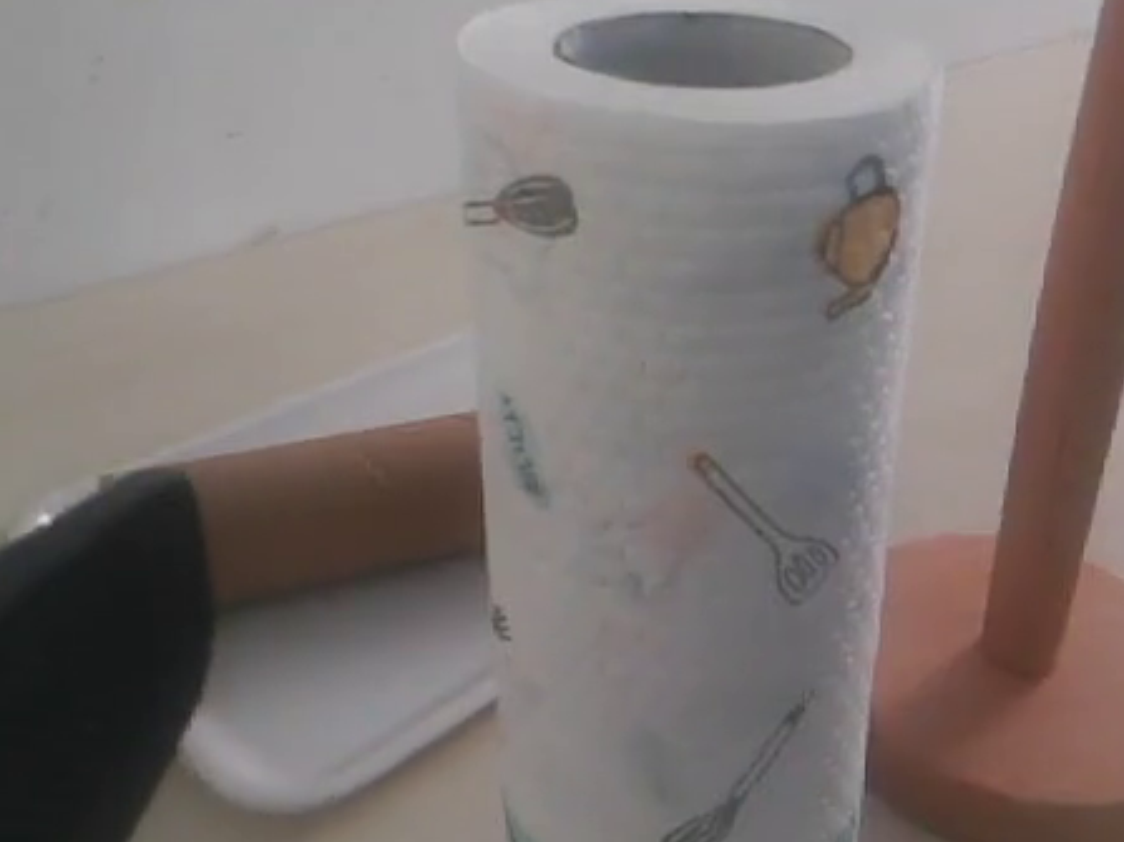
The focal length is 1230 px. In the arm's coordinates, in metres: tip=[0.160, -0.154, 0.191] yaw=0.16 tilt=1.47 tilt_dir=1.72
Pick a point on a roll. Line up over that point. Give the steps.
Roll: pixel (697, 167)
Where the gripper would land: below the picture
Error right in the picture ≈ -0.004 m
Error up in the picture ≈ 0.073 m
Picture right, in the arm's axes = (cos(yaw), sin(yaw)) = (cos(0.16), sin(0.16)) = (0.987, 0.159)
Picture up, in the arm's axes = (-sin(yaw), cos(yaw)) = (-0.159, 0.987)
Move = error right * picture right + error up * picture up = -0.004 * (0.987, 0.159) + 0.073 * (-0.159, 0.987) = (-0.016, 0.071) m
New position = tip + move = (0.160, -0.154) + (-0.016, 0.071) = (0.144, -0.083) m
Distance to move = sqrt((-0.016)^2 + 0.071^2) = 0.073 m
Lined up before the move (within 0.02 m)? 0.073 >= 0.02, so no
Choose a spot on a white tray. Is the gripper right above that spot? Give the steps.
White tray: pixel (333, 682)
Where the gripper would land: below the picture
Error right in the picture ≈ -0.108 m
Error up in the picture ≈ 0.203 m
Picture right, in the arm's axes = (cos(yaw), sin(yaw)) = (cos(0.16), sin(0.16)) = (0.987, 0.159)
Picture up, in the arm's axes = (-sin(yaw), cos(yaw)) = (-0.159, 0.987)
Move = error right * picture right + error up * picture up = -0.108 * (0.987, 0.159) + 0.203 * (-0.159, 0.987) = (-0.139, 0.183) m
New position = tip + move = (0.160, -0.154) + (-0.139, 0.183) = (0.021, 0.029) m
Distance to move = sqrt((-0.139)^2 + 0.183^2) = 0.230 m
Lined up (within 0.02 m)? 0.230 >= 0.02, so no
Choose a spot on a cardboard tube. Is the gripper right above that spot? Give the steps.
Cardboard tube: pixel (323, 511)
Where the gripper would land: below the picture
Error right in the picture ≈ -0.119 m
Error up in the picture ≈ 0.241 m
Picture right, in the arm's axes = (cos(yaw), sin(yaw)) = (cos(0.16), sin(0.16)) = (0.987, 0.159)
Picture up, in the arm's axes = (-sin(yaw), cos(yaw)) = (-0.159, 0.987)
Move = error right * picture right + error up * picture up = -0.119 * (0.987, 0.159) + 0.241 * (-0.159, 0.987) = (-0.156, 0.219) m
New position = tip + move = (0.160, -0.154) + (-0.156, 0.219) = (0.004, 0.065) m
Distance to move = sqrt((-0.156)^2 + 0.219^2) = 0.269 m
Lined up (within 0.02 m)? 0.269 >= 0.02, so no
